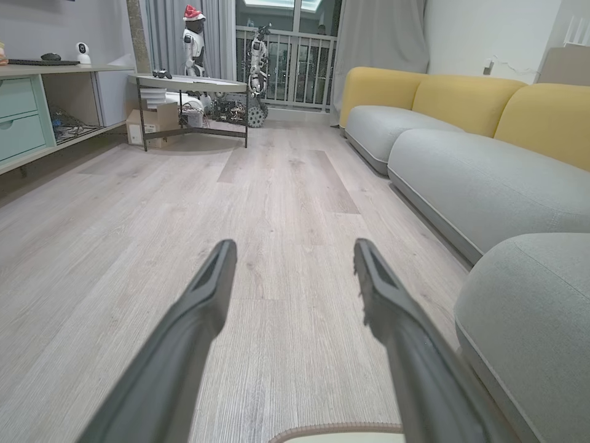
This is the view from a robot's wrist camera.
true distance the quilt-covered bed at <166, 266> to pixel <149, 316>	not in frame
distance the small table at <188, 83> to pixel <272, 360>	1.83 m
